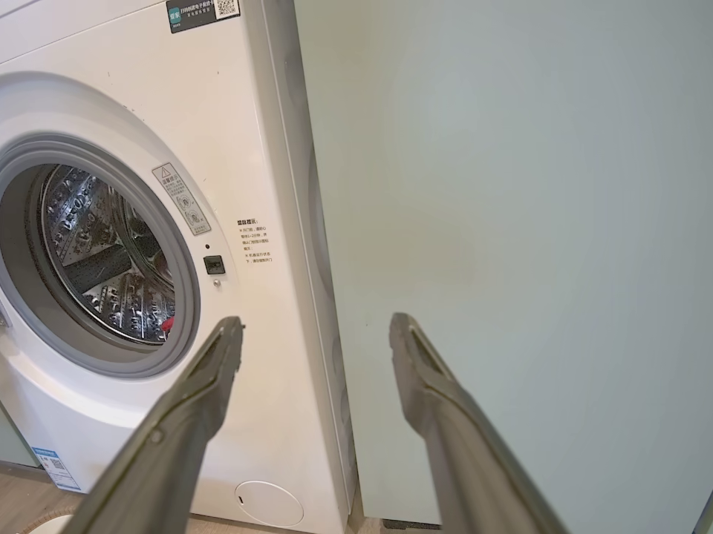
How far into the scene is pixel (67, 466), counting from the camera? A rough figure will do.
=> 593 millimeters
What's the z-distance of pixel (277, 296) from the camera? A rough figure will do.
=> 380 millimeters
Estimate the distance that separates pixel (227, 147) and pixel (54, 495). A rough figure will do.
=> 841 millimeters
How far off is pixel (613, 463) from whoever took this picture? A rough figure will do.
=> 427 millimeters
Where along the depth axis is pixel (338, 509), counting from the camera? A rough figure will do.
=> 514 millimeters
Estimate the camera's range to pixel (227, 147). A rough figure will do.
=> 323 millimeters
how far apart pixel (128, 97) and pixel (613, 463)
A rough figure will do.
=> 638 millimeters
